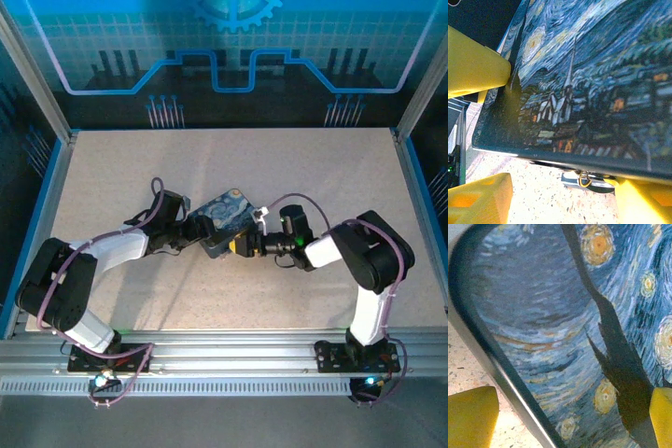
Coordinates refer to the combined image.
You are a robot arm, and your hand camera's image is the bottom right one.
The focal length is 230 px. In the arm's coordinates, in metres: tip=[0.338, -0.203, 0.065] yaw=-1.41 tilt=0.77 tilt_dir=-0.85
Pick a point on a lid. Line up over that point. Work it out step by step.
Lid: at (631, 278)
Going straight down, the gripper lands at: (573, 399)
Offset right in the image ≈ 0.006 m
Offset up in the image ≈ 0.048 m
Image right, in the arm's axes = (cos(yaw), sin(yaw)) = (cos(-1.41), sin(-1.41)) = (0.160, -0.987)
Image up, in the arm's axes = (-sin(yaw), cos(yaw)) = (0.987, 0.160)
Move = offset right · image right + offset up · image up = 0.006 · (0.160, -0.987) + 0.048 · (0.987, 0.160) = (0.048, 0.002) m
New position = tip + move = (0.338, -0.203) + (0.048, 0.002) = (0.386, -0.201) m
Length of the move = √(0.048² + 0.002²) = 0.048 m
Already lined up (within 0.02 m)? 0.048 ≥ 0.02, so no
